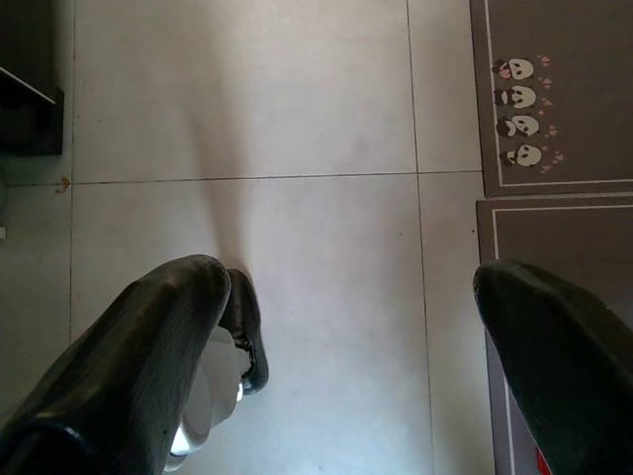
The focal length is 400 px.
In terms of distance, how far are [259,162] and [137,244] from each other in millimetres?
246

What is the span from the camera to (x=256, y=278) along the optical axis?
664mm

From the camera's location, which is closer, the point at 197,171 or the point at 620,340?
the point at 620,340

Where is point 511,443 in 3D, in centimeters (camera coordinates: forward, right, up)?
(65.8, 33.0, -34.8)

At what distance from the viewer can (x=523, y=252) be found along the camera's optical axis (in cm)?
67.0

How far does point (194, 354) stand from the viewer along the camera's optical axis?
0.085 meters

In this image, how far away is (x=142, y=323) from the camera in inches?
2.58

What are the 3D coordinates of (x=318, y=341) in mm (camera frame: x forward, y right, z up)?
(662, 8, -178)

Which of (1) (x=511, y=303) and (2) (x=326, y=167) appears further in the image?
(2) (x=326, y=167)

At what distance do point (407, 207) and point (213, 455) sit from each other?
0.523m

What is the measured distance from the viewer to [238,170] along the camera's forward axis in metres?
0.675

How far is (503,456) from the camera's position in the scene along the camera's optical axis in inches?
25.89

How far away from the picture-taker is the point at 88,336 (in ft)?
0.206

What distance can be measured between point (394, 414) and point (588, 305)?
66.1 centimetres

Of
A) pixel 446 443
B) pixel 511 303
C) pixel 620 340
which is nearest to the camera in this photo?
pixel 620 340

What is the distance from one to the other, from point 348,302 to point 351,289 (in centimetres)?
2.2

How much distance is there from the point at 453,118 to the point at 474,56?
117 millimetres

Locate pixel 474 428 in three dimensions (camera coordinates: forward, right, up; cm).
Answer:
(66.2, 26.9, -32.5)

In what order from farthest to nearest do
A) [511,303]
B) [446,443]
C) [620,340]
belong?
[446,443] → [511,303] → [620,340]

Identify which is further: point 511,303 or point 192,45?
point 192,45

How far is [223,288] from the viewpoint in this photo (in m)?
0.103

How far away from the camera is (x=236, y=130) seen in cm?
68.0

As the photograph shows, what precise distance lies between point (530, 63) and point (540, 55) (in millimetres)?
23
